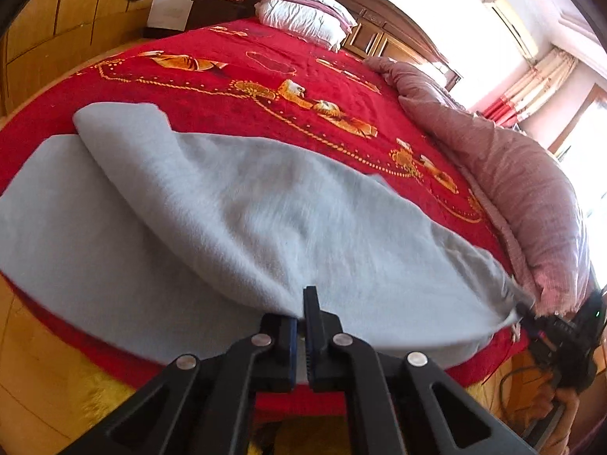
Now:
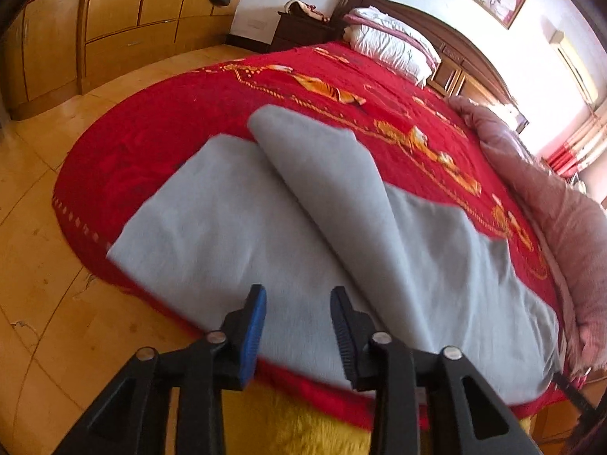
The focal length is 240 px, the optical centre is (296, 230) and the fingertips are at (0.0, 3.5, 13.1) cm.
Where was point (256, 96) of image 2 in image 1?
[105, 87]
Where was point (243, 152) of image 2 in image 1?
[63, 142]
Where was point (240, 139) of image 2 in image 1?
[65, 134]
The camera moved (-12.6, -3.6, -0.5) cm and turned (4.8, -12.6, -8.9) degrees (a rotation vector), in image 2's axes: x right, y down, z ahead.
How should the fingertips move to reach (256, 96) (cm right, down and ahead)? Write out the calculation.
In image 1: (105, 87)
Lens distortion: too large to triangulate
Depth ≈ 27.4 cm
Right of the camera ≈ -5.1 cm
Down from the camera ≈ -17.5 cm
From the fingertips = (right, down, depth) − fingertips = (-5.1, -17.5, 27.4) − (0.0, 3.5, 13.1) = (-5.1, -21.0, 14.3) cm
Between the fingers? no
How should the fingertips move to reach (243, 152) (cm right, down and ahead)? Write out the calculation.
In image 1: (63, 142)
Lens distortion: too large to triangulate
Depth ≈ 18.7 cm
Right of the camera ≈ -4.3 cm
Down from the camera ≈ -6.4 cm
From the fingertips = (right, down, depth) − fingertips = (-4.3, -6.4, 18.7) − (0.0, 3.5, 13.1) = (-4.3, -9.9, 5.6) cm
Between the fingers? no
